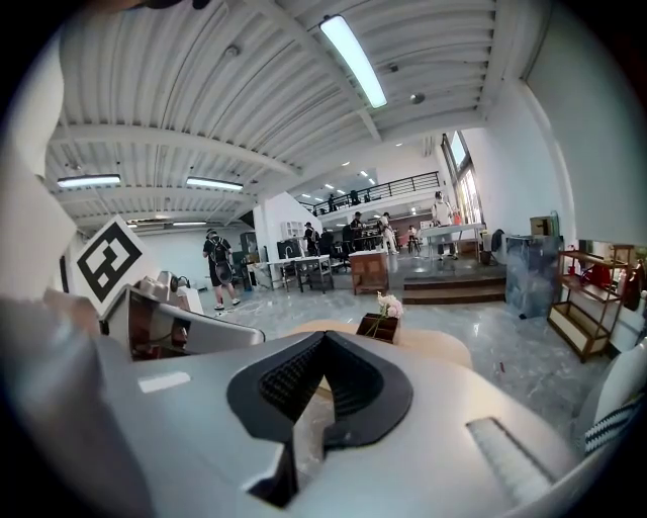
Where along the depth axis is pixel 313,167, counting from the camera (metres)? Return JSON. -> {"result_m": 2.94}
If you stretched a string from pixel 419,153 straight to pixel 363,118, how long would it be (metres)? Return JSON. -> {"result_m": 4.67}
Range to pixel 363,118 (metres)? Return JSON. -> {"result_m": 1.61}
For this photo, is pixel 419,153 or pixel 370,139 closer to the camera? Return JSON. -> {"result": "pixel 370,139"}
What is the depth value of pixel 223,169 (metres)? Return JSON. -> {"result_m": 2.44}
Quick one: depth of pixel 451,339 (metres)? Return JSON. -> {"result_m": 0.55}
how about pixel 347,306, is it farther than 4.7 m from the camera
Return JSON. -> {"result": false}
